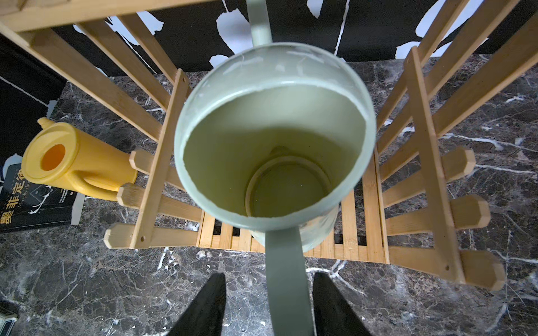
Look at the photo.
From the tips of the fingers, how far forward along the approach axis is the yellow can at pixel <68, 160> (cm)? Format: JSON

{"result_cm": 18.5}

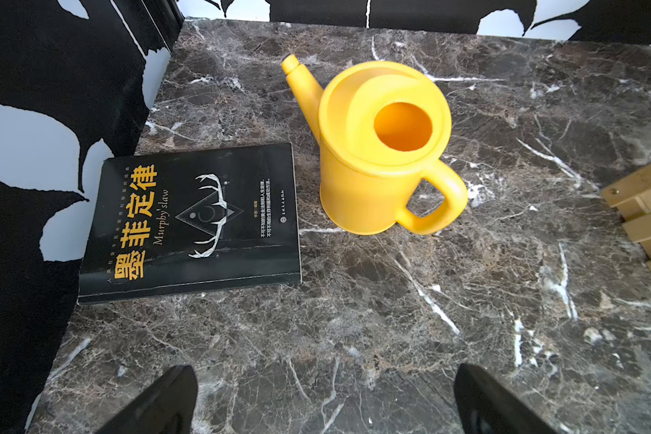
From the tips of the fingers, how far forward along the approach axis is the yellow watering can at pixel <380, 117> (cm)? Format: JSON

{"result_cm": 14.7}

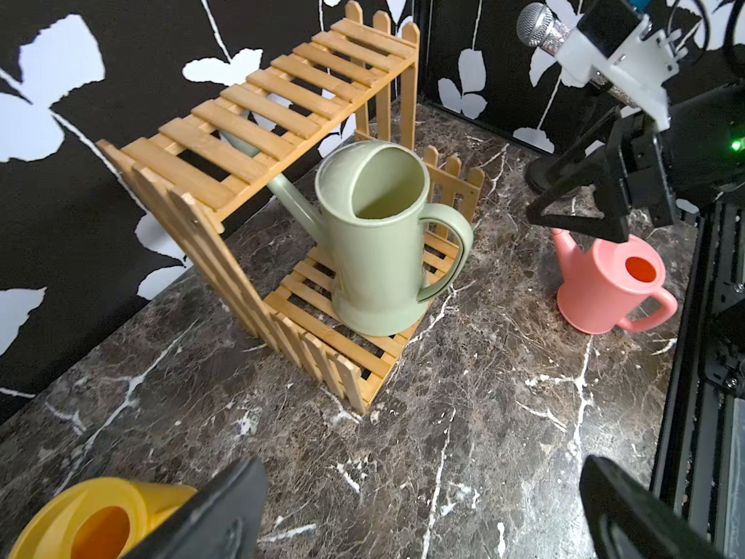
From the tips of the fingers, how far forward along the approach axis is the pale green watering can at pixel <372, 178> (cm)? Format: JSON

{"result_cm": 31.4}

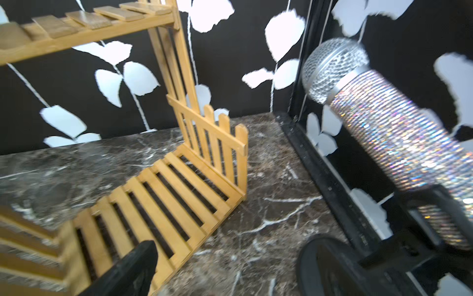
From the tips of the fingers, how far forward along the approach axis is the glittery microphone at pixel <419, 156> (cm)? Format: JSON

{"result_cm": 3.3}

